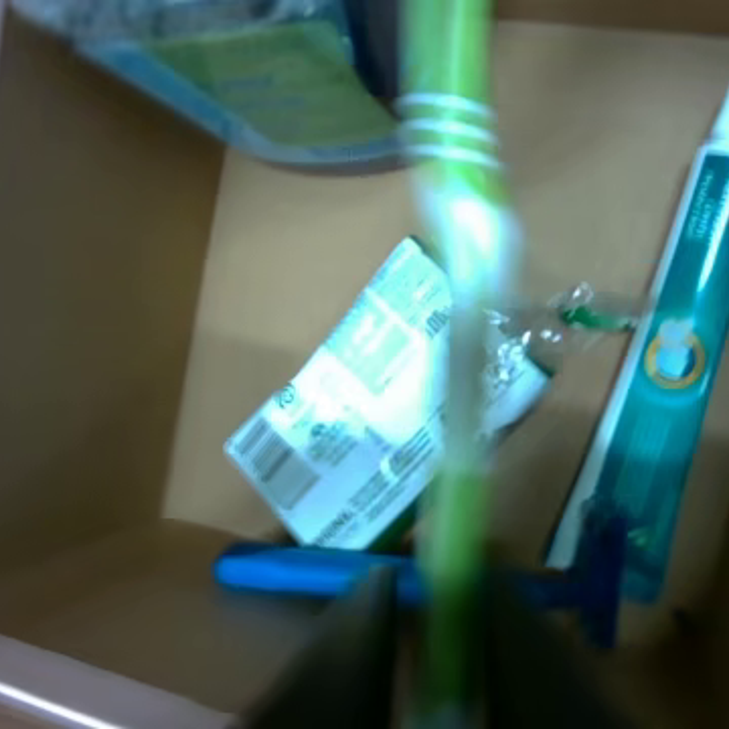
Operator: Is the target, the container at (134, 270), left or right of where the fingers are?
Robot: left
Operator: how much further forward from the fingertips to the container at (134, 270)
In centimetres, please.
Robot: 11.5 centimetres
